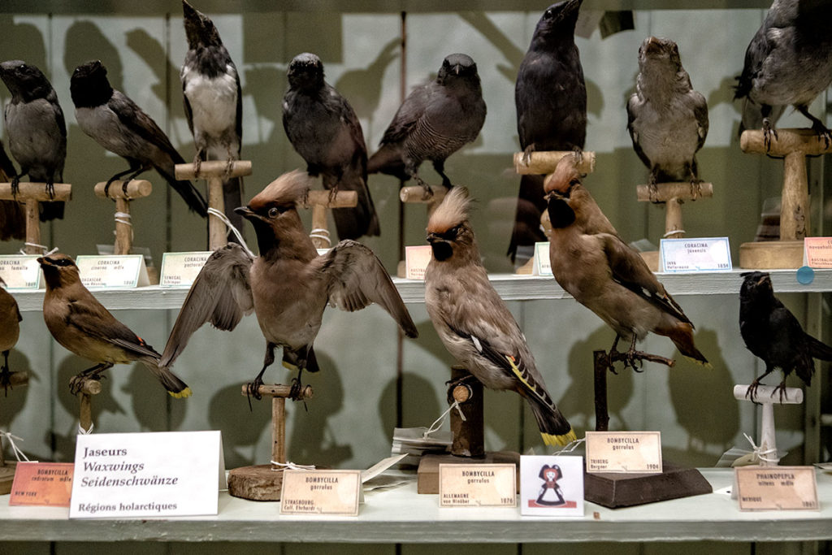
Q1. Would the brown fluffy bird specimen at column 283, row 283 go between two walls 6.8 centimetres apart? Yes or no?
A1. no

Q2. Would the waxwing specimen at column 482, row 317 go between two walls 10 centimetres apart? Yes or no?
A2. yes

Q3. What is the length of the waxwing specimen at column 482, row 317 at its widest or tallest, whichever is longer? Answer in cm. Tell me briefly.
A3. It's about 18.4 centimetres long.

Q4. How long would the wooden base block at column 643, row 487 be if I held it up to a ruler? Answer in cm. Tell me briefly.
A4. 8.6 centimetres.

Q5. Looking at this picture, how long is the dark wooden stand at column 266, row 473? Answer in cm. Tell me briefly.
A5. around 8.7 centimetres

Q6. What's the physical length of the museum label card at column 147, row 474? Answer in cm. Tell me briefly.
A6. 10.4 centimetres end to end.

